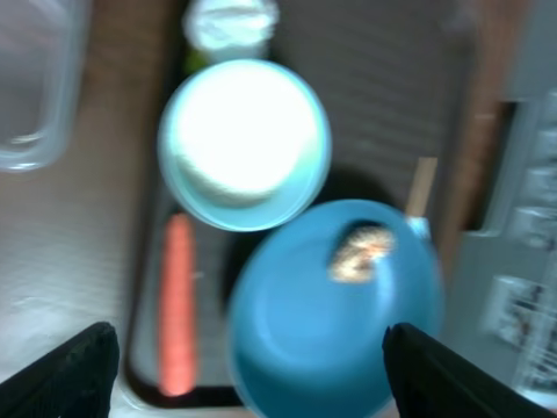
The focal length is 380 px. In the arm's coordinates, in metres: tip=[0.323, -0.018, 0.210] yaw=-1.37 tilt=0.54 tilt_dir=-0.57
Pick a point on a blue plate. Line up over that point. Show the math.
Blue plate: at (310, 321)
Where the gripper would land: (146, 231)
Error right in the picture ≈ 0.147 m
Error up in the picture ≈ -0.091 m
Picture right, in the arm's axes = (cos(yaw), sin(yaw)) = (cos(-1.37), sin(-1.37)) = (0.199, -0.980)
Picture up, in the arm's axes = (-sin(yaw), cos(yaw)) = (0.980, 0.199)
Move = error right × picture right + error up × picture up = 0.147 × (0.199, -0.980) + (-0.091) × (0.980, 0.199) = (-0.060, -0.162) m
New position = tip + move = (0.323, -0.018) + (-0.060, -0.162) = (0.263, -0.180) m
Distance to move = √((-0.060)² + (-0.162)²) = 0.173 m
Already lined up (within 0.02 m)? 0.173 ≥ 0.02, so no
